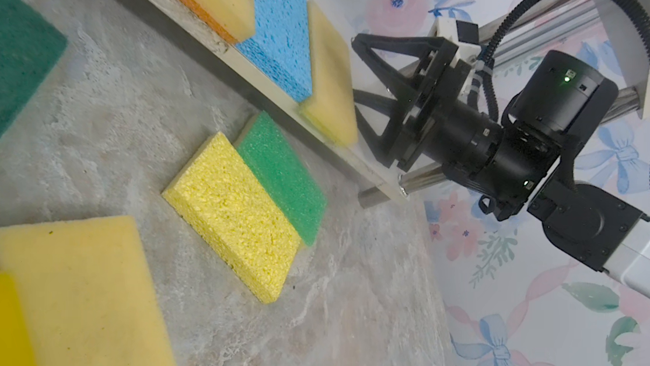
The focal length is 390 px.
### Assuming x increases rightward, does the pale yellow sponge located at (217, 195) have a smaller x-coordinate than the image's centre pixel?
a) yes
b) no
a)

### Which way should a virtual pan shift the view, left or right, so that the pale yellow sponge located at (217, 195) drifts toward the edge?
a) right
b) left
a)

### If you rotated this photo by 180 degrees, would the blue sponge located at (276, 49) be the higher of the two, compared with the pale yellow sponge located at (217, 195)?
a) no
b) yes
a)

